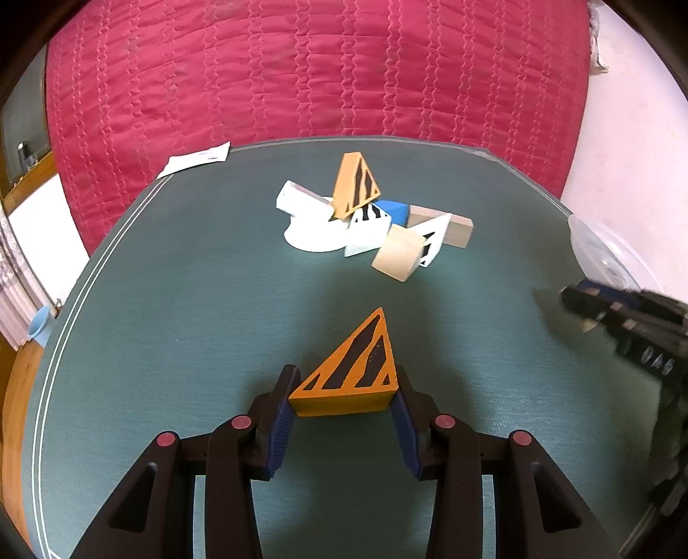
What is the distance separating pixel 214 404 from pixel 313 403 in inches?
2.77

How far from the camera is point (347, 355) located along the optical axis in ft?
0.340

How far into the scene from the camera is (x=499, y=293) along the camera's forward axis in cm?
19.1

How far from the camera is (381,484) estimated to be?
104 mm

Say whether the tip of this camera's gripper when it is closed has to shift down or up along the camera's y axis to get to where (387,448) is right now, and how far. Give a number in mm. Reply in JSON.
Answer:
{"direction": "down", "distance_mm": 36}

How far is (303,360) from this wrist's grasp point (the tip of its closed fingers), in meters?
0.031

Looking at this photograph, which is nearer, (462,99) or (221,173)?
(221,173)

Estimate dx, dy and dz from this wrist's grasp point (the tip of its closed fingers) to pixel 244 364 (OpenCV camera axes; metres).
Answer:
(-0.059, 0.001, 0.014)

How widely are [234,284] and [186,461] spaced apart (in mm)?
147

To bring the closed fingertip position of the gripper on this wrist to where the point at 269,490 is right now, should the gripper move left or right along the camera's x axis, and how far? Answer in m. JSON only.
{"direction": "left", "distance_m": 0.036}

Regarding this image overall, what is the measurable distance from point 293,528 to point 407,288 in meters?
0.167

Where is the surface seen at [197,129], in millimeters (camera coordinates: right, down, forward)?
(-332, -389, 429)

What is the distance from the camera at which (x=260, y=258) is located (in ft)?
0.688

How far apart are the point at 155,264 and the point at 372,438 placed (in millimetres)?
238

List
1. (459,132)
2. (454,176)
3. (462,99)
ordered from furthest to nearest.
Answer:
(459,132) → (462,99) → (454,176)

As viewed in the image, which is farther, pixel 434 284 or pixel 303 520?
pixel 434 284

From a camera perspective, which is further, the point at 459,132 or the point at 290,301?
the point at 459,132

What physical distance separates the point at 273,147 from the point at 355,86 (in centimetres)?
24.3

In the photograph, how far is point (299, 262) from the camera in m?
0.207

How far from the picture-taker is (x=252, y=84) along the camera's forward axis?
394mm

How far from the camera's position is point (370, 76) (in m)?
0.431

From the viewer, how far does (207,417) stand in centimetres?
12.1

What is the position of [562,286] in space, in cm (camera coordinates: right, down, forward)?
(21.8, -1.8, 20.3)

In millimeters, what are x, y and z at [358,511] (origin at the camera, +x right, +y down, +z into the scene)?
(6, 95, 94)

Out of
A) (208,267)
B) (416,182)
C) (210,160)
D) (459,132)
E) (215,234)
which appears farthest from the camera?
(459,132)

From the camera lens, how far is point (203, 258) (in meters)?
0.210

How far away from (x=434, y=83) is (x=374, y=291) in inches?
24.22
